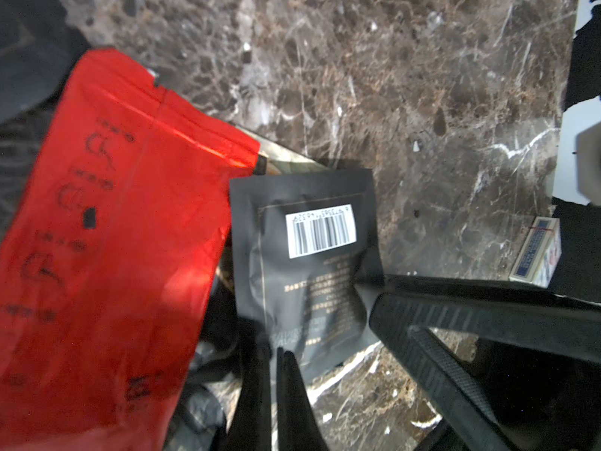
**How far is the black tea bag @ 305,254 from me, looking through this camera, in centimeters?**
About 9.9 centimeters from the camera.

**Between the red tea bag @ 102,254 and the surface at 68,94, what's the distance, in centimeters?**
Close to 3.7 centimeters.

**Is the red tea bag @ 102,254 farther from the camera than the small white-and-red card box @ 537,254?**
No

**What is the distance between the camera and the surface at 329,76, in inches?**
4.5 inches.

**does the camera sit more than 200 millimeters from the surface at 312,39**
No

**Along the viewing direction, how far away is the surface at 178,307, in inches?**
2.9 inches, roughly.

